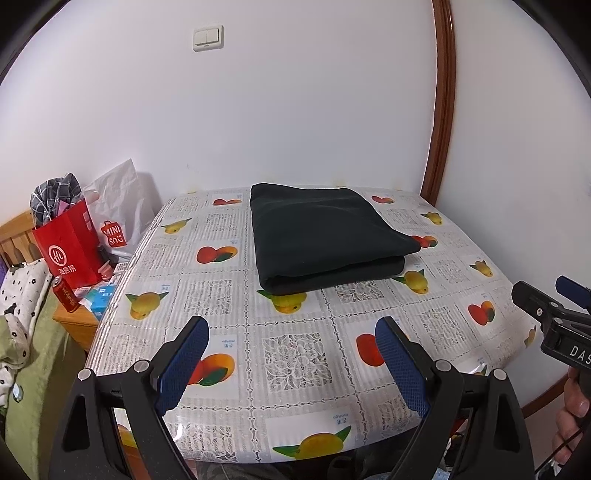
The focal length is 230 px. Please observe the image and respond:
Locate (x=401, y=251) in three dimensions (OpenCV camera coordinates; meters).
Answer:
(0.184, -0.007, 0.352)

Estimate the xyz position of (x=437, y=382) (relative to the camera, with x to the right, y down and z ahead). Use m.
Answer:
(0.053, 0.046, 0.061)

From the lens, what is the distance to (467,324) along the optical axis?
28.1 centimetres

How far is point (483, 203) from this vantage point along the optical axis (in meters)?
0.512

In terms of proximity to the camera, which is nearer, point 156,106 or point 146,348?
point 146,348

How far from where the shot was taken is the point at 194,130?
0.565 m

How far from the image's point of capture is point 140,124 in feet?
1.654

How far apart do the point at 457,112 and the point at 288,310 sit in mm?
797

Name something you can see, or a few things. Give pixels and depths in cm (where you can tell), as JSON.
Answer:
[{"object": "tabletop", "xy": [229, 229], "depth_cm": 49.6}, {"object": "dark garment", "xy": [321, 236], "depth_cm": 36.9}, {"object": "red paper bag", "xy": [72, 247]}, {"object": "red can", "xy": [65, 294]}, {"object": "white shopping bag", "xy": [118, 206], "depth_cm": 52.7}]

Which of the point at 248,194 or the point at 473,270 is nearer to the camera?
the point at 473,270

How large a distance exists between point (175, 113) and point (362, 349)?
2.444ft

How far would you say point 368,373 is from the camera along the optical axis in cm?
23.7

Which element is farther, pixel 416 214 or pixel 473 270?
pixel 416 214

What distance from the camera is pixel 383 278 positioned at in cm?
37.3

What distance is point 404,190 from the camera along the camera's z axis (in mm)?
793

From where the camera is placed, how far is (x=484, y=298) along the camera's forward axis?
1.057 feet

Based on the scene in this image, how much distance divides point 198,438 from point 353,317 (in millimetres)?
257

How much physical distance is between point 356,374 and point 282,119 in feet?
2.178
